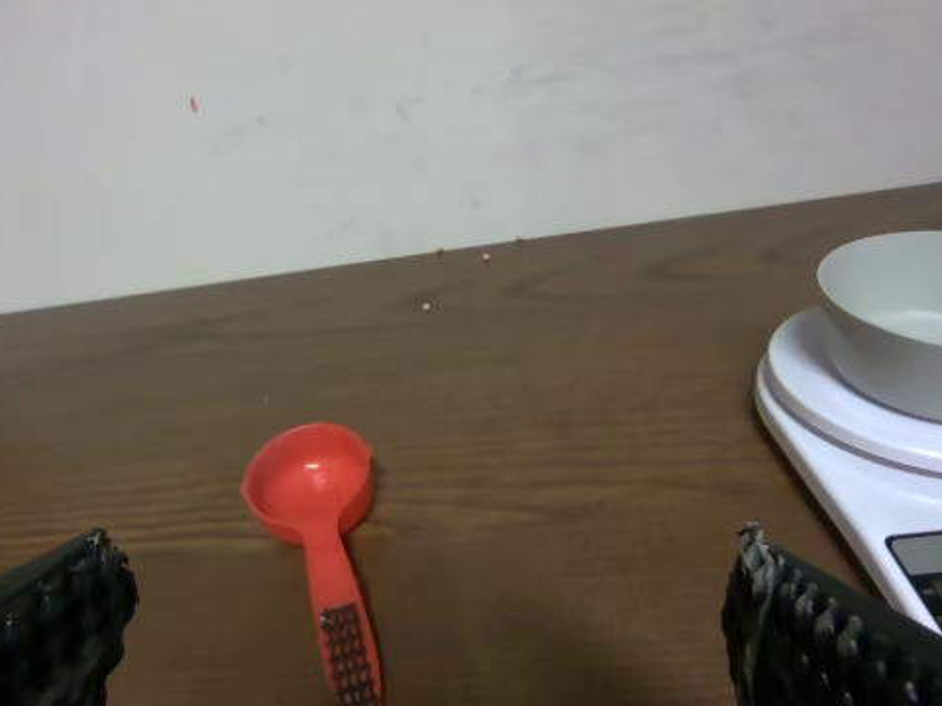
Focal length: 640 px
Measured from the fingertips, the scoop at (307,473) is 25.6 cm away.
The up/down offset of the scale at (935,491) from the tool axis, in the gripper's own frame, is 9.4 cm down.
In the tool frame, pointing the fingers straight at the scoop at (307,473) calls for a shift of 6.7 cm left and 13.5 cm down.
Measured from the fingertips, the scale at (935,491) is 26.9 cm away.
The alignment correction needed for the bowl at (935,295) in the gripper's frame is 26.2 cm right and 4.5 cm down.
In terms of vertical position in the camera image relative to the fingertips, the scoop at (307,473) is further up.
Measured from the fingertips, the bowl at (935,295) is 35.8 cm away.
